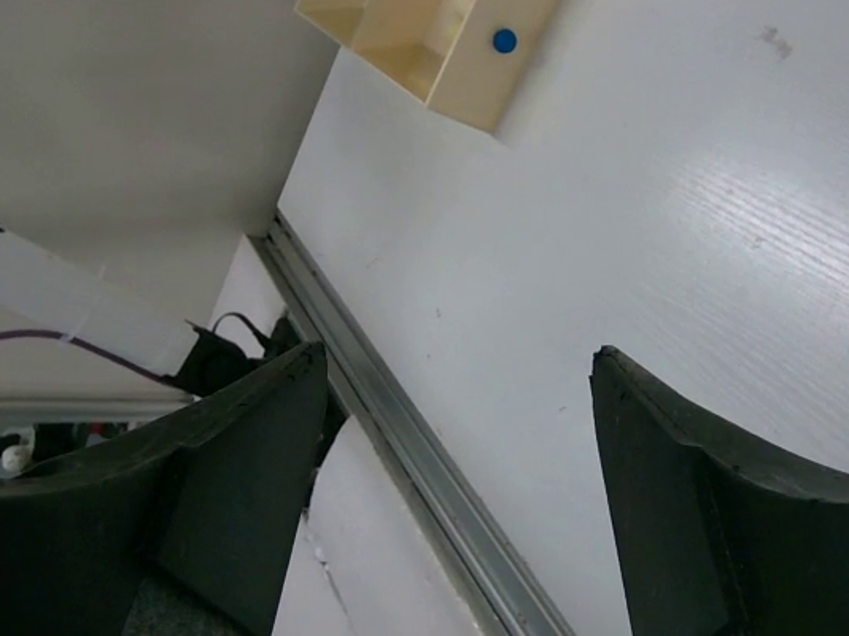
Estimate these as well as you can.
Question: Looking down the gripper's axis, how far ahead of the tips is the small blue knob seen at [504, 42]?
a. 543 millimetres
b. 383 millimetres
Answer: b

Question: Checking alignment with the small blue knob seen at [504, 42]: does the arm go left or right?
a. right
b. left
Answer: a

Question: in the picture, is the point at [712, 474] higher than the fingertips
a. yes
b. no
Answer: b

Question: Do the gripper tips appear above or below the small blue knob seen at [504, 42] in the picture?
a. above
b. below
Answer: b

